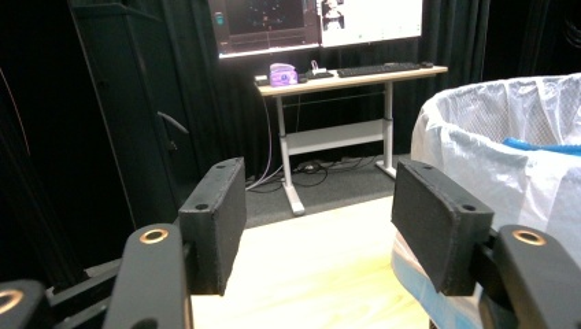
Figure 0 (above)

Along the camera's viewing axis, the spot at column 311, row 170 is 7.7 feet out.
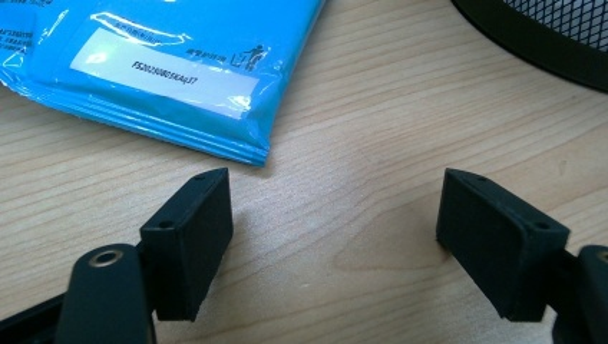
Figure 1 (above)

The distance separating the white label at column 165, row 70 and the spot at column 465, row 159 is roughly 0.4 feet.
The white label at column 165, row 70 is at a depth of 0.4 feet.
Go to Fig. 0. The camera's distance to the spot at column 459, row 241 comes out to 0.2 feet.
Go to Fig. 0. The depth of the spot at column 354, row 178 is 7.0 feet.
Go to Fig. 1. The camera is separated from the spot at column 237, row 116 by 0.4 feet.
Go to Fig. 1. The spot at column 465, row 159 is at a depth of 0.4 feet.
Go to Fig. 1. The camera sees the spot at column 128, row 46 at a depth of 0.4 feet.
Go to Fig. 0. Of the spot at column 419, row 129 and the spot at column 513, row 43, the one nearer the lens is the spot at column 419, row 129.
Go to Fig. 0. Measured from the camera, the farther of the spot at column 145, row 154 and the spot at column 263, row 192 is the spot at column 263, row 192.
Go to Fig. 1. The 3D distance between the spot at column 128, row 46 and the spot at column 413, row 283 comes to 0.4 feet.
